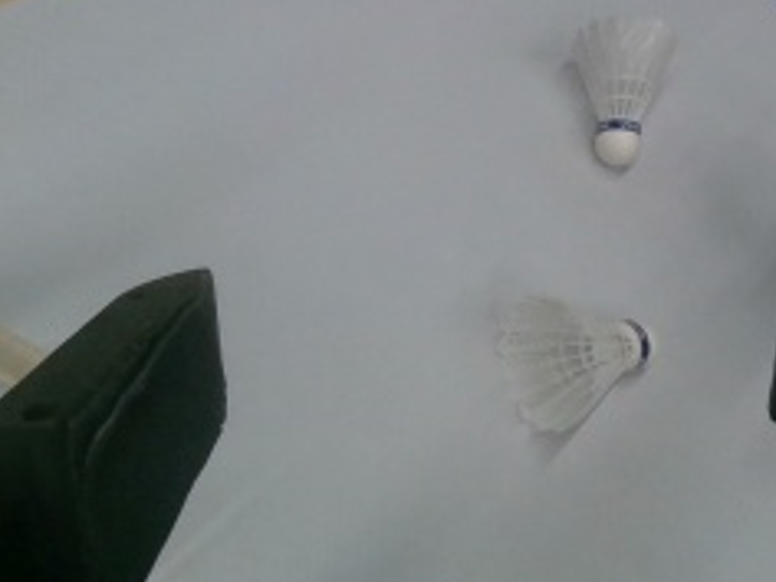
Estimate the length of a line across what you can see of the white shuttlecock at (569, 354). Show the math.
Real span ~ 6.1 cm
Endpoints: (550, 429), (580, 314)
Span in pixels = sqrt((580 - 550)**2 + (429 - 314)**2) = 119 px
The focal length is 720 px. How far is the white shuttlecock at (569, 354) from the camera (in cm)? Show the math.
Depth = focal length * real span / span in pixels = 720 * 6.1 / 119 = 36.9 cm
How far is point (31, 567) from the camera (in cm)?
6.4
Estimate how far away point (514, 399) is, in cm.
35.3
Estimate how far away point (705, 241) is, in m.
0.43
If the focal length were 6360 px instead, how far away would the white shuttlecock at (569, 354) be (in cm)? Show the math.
Depth = focal length * real span / span in pixels = 6360 * 6.1 / 119 = 326.0 cm
